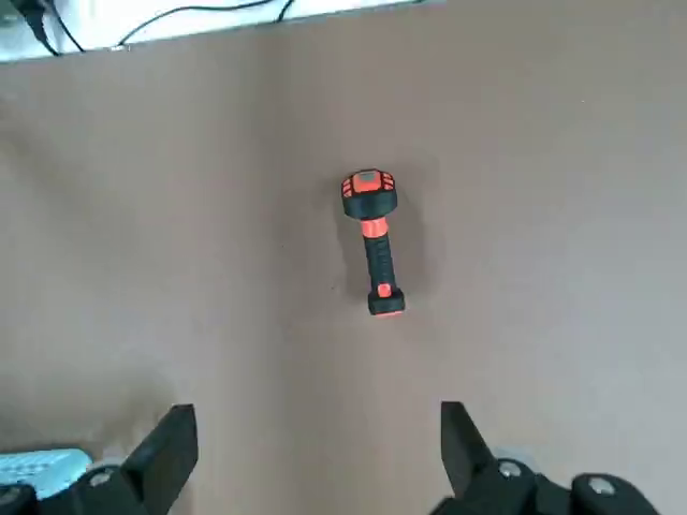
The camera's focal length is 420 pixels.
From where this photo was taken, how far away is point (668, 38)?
approximately 21in

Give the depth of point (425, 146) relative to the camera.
approximately 23in

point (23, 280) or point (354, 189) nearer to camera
point (354, 189)

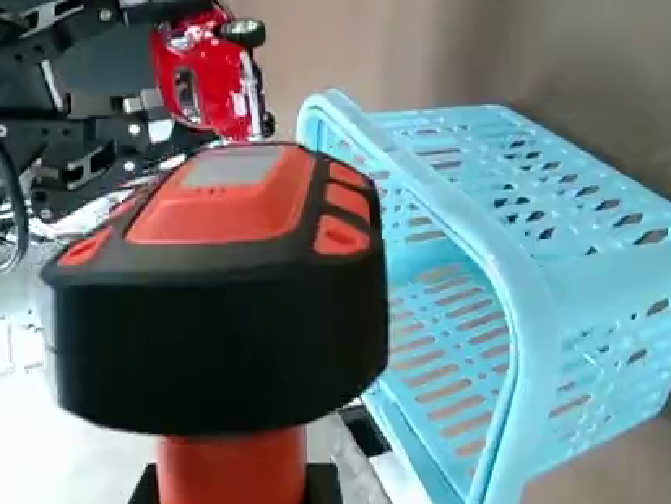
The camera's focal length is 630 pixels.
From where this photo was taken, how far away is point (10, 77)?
approximately 11in

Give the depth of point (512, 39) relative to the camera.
approximately 18in

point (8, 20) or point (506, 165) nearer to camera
point (8, 20)

